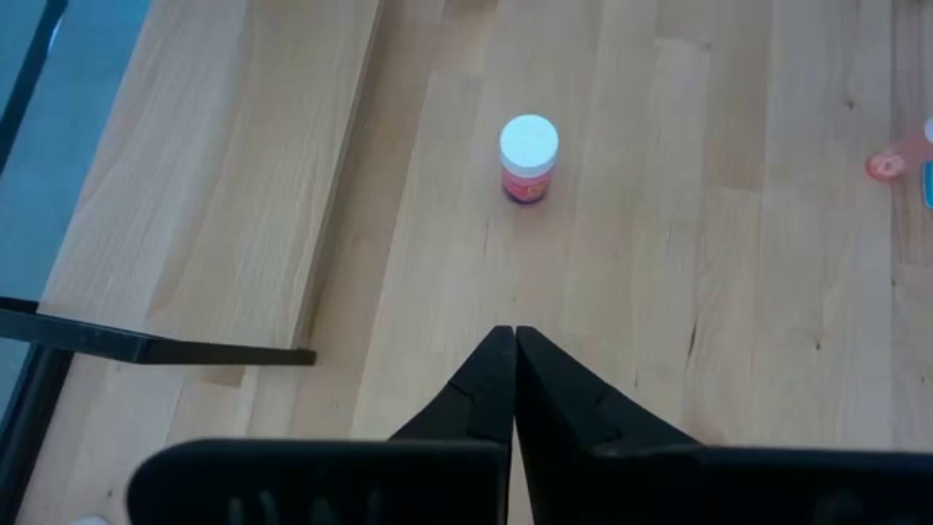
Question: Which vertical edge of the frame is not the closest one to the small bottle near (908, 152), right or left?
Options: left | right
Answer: left

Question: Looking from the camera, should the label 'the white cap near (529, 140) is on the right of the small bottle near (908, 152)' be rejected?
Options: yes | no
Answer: yes

